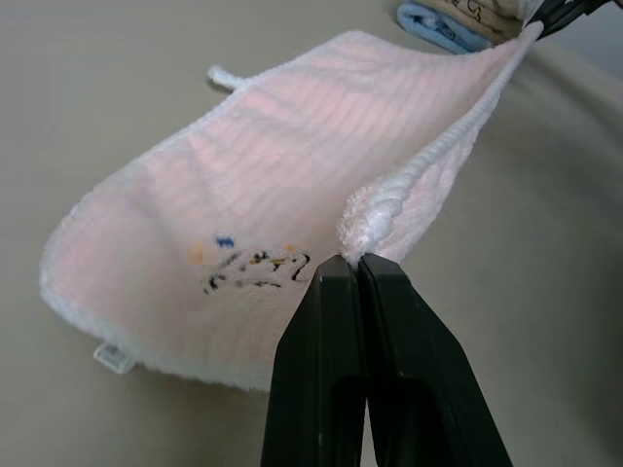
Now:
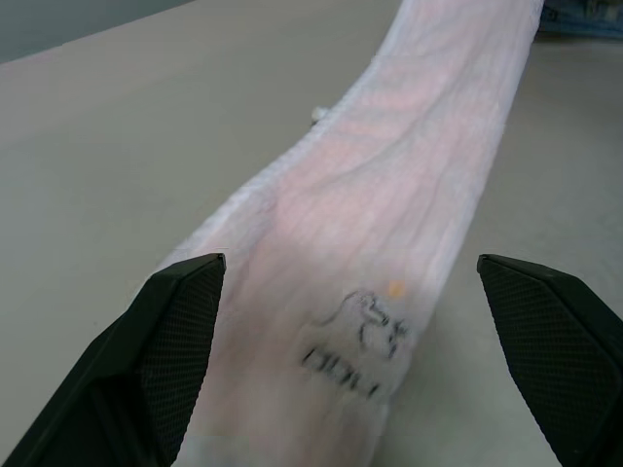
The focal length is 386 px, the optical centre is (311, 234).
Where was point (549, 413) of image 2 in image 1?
on the gripper
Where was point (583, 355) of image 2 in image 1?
on the gripper
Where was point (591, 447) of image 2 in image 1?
on the gripper
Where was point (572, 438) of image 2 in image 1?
on the gripper
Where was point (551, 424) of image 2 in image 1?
on the gripper
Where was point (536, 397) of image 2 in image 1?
on the gripper
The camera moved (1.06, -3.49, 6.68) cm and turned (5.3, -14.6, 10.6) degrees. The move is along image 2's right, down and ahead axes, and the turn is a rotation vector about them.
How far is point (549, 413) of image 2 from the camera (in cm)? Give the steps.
In image 1: it moves with the camera, so can't triangulate
Depth ≈ 7.5 cm
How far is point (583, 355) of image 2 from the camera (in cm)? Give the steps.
In image 1: it moves with the camera, so can't triangulate
Depth ≈ 6.6 cm
